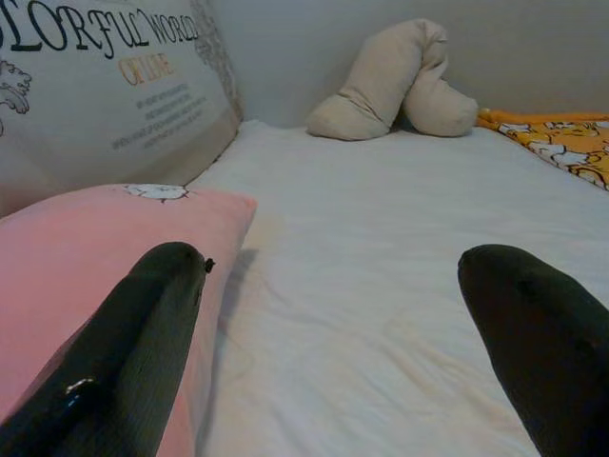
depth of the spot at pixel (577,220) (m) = 0.628
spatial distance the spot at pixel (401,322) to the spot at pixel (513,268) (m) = 0.339
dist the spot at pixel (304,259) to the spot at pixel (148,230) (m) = 0.245
